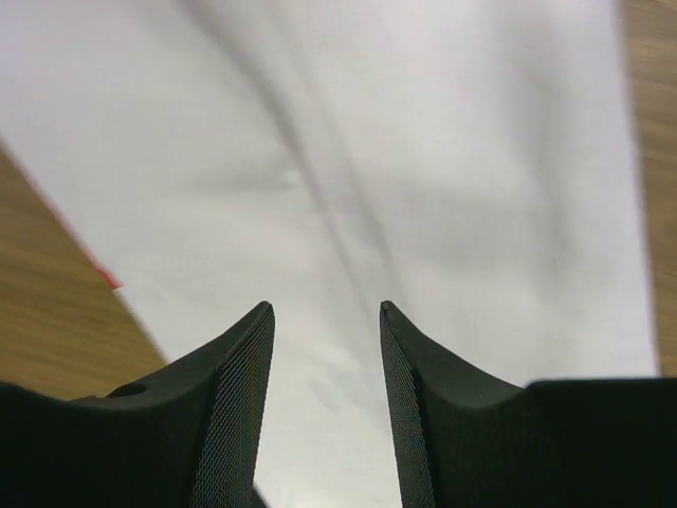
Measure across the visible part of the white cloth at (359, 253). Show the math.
Actual size ≈ 26.8 cm
Opposite edges: (93, 253), (644, 253)
Size in pixels = 644 - 93 = 551 px
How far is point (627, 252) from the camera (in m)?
0.180
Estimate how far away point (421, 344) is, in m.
0.103
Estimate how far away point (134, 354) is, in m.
0.254
